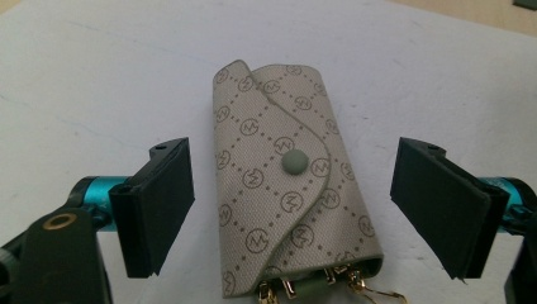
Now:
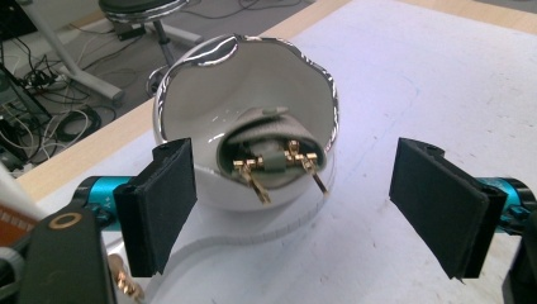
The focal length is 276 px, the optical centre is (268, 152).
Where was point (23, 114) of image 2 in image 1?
out of view
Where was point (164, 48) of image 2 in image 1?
out of view
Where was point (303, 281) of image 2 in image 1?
out of view
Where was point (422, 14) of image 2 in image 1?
out of view
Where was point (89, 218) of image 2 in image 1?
on the gripper
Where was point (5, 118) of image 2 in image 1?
out of view
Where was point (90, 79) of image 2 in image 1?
out of view
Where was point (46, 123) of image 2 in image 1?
out of view
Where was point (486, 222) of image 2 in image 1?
on the gripper
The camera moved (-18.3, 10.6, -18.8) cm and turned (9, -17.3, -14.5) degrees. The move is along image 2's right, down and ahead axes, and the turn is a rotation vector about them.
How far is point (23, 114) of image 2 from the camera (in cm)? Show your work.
In image 1: out of view, so can't triangulate
Depth: about 127.2 cm
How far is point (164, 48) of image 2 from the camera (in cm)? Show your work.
In image 1: out of view, so can't triangulate
Depth: about 112.9 cm
